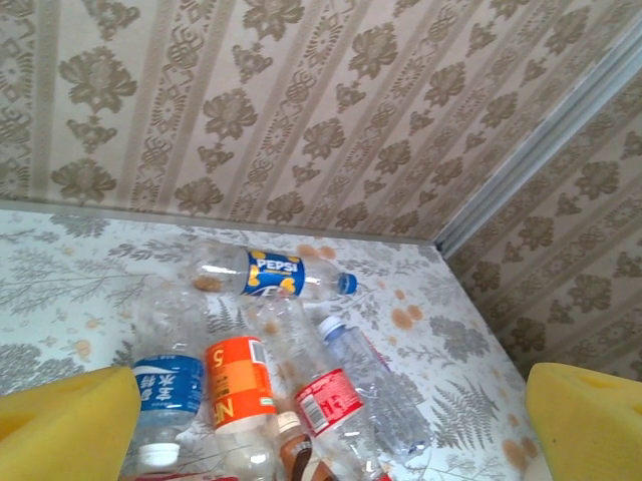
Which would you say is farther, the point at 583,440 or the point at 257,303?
the point at 257,303

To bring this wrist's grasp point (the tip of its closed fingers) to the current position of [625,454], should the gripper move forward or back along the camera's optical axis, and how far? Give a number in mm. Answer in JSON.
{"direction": "back", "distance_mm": 29}

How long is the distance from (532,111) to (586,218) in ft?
0.69

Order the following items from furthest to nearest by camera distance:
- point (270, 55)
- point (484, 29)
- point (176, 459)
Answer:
point (484, 29) → point (270, 55) → point (176, 459)

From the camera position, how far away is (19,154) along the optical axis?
42.3cm

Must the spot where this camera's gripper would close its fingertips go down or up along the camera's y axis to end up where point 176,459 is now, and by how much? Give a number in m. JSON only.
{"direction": "down", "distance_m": 0.141}

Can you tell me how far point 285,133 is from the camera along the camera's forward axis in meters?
0.53

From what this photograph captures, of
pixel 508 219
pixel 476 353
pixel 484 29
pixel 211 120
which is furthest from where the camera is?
pixel 508 219

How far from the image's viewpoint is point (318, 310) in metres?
0.55

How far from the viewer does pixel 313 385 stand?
1.305 feet

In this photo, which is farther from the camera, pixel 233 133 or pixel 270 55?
pixel 233 133

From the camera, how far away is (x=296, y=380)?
44.1 centimetres

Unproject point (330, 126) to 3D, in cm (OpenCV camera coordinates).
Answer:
(0.8, -16.1, 54.8)

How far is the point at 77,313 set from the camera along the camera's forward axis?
386 millimetres

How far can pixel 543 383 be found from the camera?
8.7 cm

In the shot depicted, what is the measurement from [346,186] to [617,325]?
19.46 inches

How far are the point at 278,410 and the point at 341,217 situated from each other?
1.247ft

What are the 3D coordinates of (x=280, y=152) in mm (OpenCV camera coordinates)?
(-62, -124, 550)

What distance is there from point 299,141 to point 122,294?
0.30 m

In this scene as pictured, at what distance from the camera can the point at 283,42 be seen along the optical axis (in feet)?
1.43

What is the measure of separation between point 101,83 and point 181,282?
0.755 feet

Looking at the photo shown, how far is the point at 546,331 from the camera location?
71.6 cm

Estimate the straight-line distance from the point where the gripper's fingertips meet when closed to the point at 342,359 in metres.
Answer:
0.40

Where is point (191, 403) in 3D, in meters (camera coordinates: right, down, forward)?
(-0.112, 0.136, 0.325)

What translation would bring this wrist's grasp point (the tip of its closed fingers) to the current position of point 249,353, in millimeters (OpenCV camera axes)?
(-74, 74, 282)

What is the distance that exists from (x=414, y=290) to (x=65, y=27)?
0.60 m

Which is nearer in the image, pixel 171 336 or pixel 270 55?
pixel 171 336
